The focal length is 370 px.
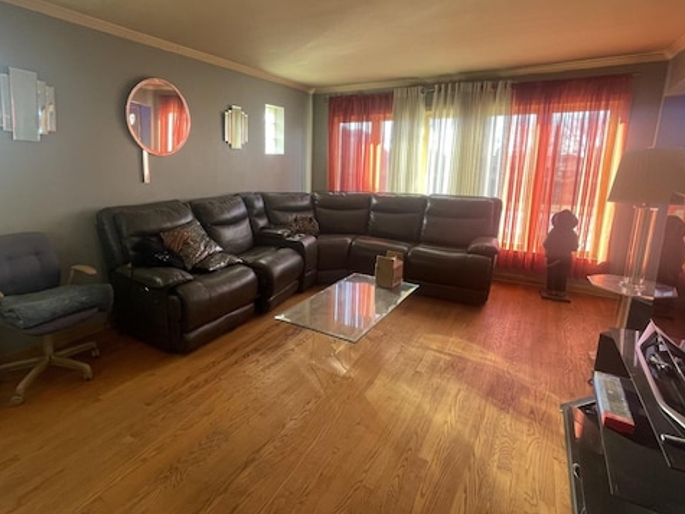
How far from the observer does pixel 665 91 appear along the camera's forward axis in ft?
11.3

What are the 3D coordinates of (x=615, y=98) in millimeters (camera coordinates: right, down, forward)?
(2554, -1521, 3613)

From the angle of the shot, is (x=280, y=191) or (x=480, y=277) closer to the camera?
(x=480, y=277)

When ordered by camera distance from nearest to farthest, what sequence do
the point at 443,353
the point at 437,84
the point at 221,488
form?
the point at 221,488, the point at 443,353, the point at 437,84

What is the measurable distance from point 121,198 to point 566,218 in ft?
13.4

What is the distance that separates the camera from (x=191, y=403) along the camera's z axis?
2.03 m

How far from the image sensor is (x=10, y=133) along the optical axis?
2091 millimetres

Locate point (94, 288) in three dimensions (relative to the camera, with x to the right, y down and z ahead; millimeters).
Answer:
(-1545, 185, 2158)

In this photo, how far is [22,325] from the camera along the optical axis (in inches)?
72.3

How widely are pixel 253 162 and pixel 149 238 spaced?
73.6 inches

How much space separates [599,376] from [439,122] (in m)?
3.23

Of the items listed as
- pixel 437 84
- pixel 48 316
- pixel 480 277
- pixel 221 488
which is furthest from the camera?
pixel 437 84

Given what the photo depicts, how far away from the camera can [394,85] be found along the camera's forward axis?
4493 mm

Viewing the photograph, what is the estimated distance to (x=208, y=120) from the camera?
11.5ft

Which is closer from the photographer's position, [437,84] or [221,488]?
[221,488]

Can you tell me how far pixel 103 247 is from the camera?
2.64m

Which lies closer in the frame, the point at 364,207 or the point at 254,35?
the point at 254,35

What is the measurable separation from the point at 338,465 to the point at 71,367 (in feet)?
5.66

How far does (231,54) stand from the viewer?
3.26m

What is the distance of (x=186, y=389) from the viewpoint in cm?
215

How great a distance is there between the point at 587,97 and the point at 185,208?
3.97m

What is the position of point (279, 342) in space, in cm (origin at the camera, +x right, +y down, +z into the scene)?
(-49, 62, 274)

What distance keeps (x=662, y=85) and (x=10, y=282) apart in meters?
5.39
